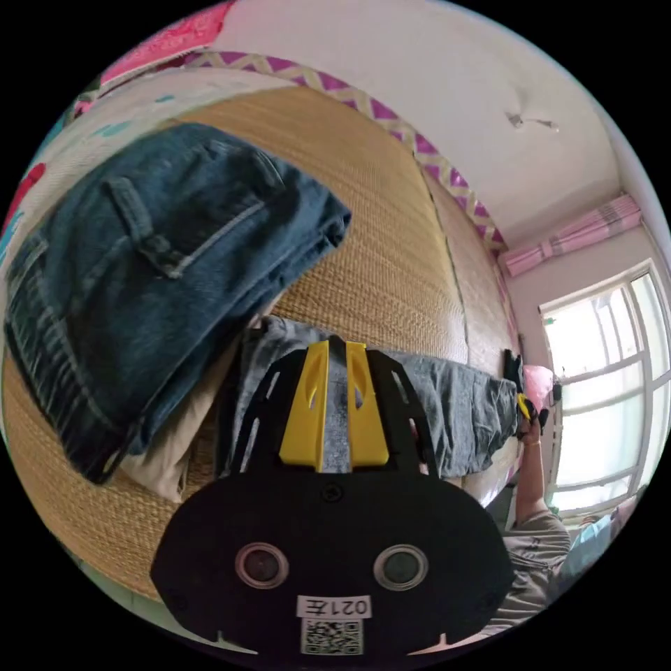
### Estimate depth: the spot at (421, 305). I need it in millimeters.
377 millimeters

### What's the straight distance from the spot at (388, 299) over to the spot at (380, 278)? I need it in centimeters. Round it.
4 centimeters

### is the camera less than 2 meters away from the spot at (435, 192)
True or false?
true

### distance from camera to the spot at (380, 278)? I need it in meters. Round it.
0.32 meters

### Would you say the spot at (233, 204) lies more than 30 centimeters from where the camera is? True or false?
false

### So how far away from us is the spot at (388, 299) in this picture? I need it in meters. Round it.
0.32 meters

